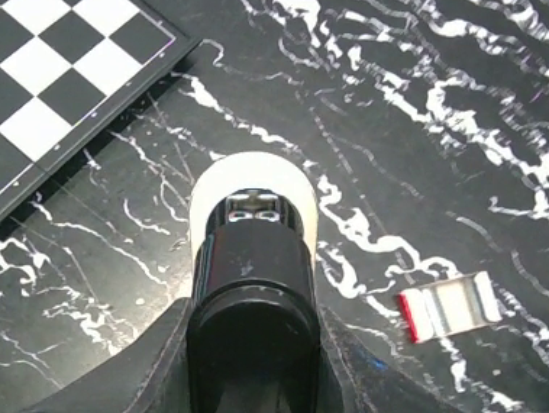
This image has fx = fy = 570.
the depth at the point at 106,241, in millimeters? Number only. 393
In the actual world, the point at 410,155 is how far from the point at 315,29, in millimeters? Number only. 135
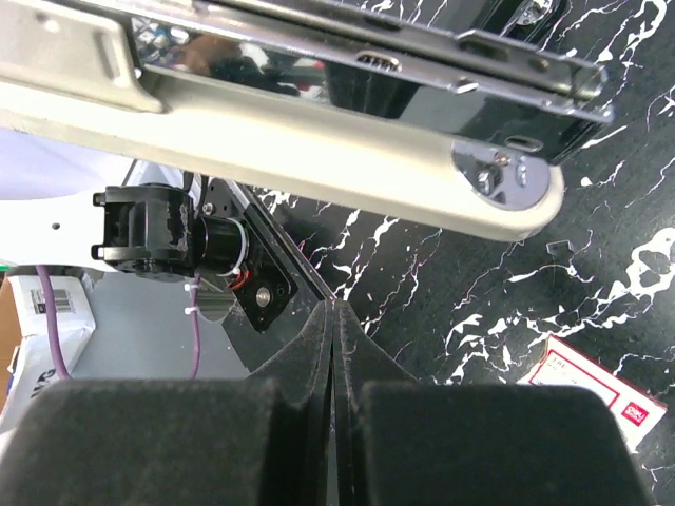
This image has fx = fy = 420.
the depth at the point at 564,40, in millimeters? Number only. 281
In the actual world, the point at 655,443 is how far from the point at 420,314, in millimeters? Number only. 160
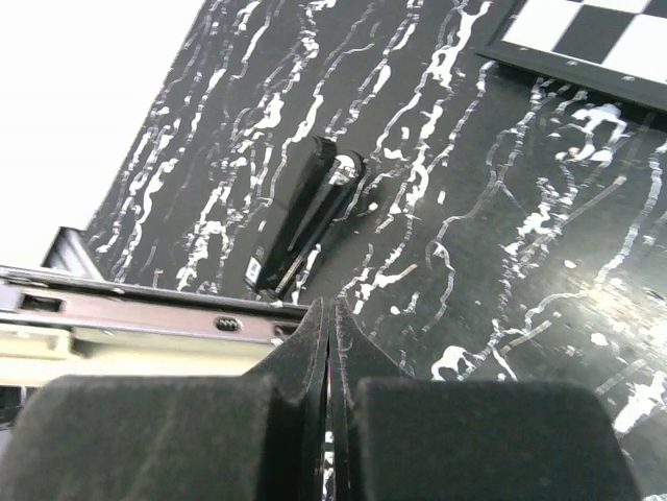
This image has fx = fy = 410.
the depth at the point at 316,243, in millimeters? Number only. 375
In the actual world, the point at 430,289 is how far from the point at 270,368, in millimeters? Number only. 242
